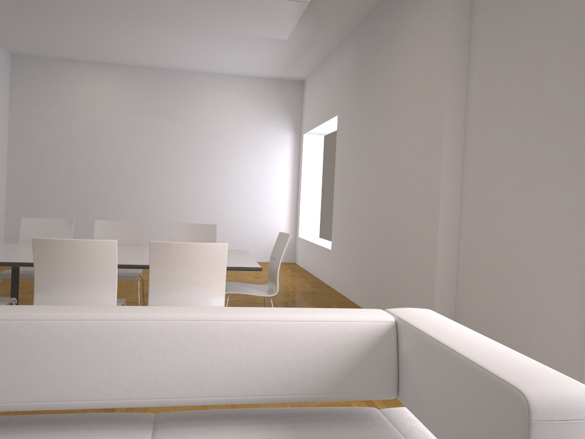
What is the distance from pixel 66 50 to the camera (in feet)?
27.4

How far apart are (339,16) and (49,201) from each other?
5.99 metres

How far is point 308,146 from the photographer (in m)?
9.56

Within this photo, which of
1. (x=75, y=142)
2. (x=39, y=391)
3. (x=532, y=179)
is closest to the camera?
(x=39, y=391)

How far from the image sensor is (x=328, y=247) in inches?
303

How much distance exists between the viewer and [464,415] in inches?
47.9

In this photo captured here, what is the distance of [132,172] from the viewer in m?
9.19

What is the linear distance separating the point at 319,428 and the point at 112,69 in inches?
347

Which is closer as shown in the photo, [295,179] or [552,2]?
[552,2]

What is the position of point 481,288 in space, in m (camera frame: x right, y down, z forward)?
(1.42, 0.60, 3.79)

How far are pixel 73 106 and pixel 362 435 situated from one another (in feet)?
29.1

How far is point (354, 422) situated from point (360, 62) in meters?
5.39

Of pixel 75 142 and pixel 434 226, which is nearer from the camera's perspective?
pixel 434 226

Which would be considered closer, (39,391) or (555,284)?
(39,391)

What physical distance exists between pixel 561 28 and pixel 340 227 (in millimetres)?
4166

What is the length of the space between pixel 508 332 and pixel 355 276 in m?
2.79

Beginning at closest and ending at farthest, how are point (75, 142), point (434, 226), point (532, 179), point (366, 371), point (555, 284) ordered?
1. point (366, 371)
2. point (555, 284)
3. point (532, 179)
4. point (434, 226)
5. point (75, 142)

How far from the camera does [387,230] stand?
522 cm

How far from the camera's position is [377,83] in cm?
567

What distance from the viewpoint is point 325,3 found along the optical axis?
5.87 m

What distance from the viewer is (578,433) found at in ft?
3.32

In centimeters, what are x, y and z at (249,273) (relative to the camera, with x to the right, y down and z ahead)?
(-69, 104, 814)

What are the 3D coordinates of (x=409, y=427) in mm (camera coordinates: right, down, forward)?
(375, 702, 1626)
